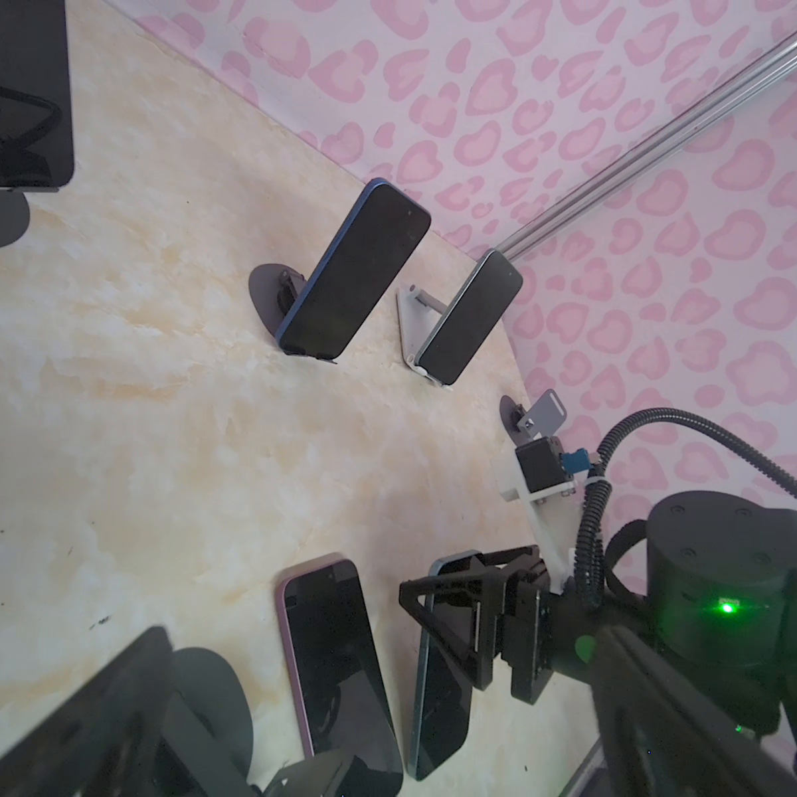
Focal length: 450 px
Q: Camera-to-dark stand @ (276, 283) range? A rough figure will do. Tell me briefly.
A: The camera is 41 cm from the dark stand @ (276, 283).
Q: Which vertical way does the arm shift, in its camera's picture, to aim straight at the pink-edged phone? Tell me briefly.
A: Head down to aim at the pink-edged phone.
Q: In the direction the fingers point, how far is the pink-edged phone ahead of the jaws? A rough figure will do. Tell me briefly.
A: About 13 cm, forward only.
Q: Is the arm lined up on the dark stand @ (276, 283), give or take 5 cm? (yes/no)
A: no
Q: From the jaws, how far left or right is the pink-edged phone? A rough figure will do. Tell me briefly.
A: Something like 3 cm left.
